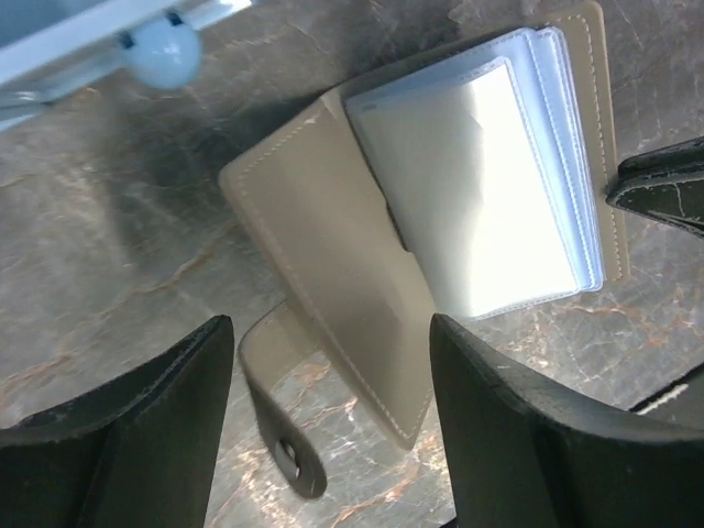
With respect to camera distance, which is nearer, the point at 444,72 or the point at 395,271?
the point at 444,72

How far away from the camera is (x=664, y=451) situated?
45 mm

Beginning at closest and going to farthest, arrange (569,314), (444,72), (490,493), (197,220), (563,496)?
(563,496), (490,493), (444,72), (197,220), (569,314)

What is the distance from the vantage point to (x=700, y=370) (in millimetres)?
310

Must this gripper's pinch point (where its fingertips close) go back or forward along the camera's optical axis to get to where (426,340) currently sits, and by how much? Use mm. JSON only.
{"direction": "forward", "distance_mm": 24}

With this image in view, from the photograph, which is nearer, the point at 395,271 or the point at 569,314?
the point at 395,271

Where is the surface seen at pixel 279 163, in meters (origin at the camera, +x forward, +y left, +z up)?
(0.128, 0.020, 0.027)

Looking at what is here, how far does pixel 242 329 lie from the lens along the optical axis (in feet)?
0.612

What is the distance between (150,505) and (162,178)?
109 millimetres

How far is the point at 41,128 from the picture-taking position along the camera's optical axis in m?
0.141

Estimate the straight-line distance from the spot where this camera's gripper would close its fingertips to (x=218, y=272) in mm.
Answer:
53

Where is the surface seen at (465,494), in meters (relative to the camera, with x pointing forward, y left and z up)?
(0.111, -0.026, -0.053)

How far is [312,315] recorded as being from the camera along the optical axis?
0.127m

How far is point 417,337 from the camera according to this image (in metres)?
0.168

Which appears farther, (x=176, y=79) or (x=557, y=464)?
(x=176, y=79)

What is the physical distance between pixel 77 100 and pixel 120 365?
0.307 feet

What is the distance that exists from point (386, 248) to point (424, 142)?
0.038 m

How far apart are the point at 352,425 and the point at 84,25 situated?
19.1 centimetres

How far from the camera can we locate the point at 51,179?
14.6 cm

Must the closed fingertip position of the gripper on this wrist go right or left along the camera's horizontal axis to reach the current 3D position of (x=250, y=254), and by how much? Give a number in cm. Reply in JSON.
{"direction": "left", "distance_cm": 3.1}

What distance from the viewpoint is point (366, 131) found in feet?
0.542

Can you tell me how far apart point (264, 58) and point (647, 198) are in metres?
0.132

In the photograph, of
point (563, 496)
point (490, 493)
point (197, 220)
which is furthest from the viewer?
point (197, 220)

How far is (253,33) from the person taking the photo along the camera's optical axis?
154mm

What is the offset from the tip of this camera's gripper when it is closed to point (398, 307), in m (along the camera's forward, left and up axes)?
(0.014, -0.023, 0.004)

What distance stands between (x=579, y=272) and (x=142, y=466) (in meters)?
0.150

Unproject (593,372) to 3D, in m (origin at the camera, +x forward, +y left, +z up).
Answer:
(0.271, -0.136, -0.061)
